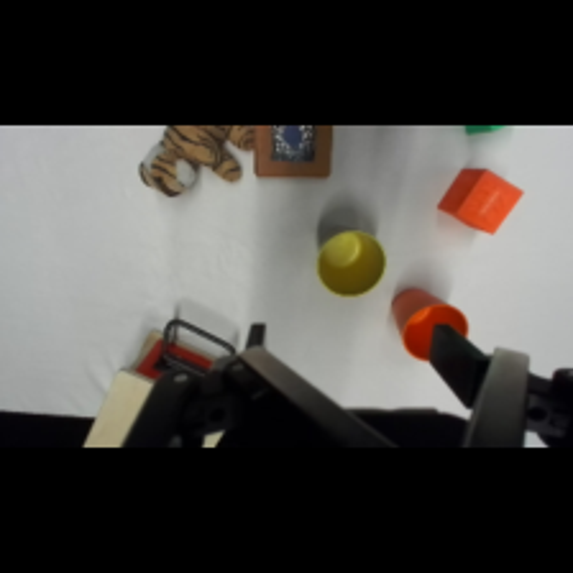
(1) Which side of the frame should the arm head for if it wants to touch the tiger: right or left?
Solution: left
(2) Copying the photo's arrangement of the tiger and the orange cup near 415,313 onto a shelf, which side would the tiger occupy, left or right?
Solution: left
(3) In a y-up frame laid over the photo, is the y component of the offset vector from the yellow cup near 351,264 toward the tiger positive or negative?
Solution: positive
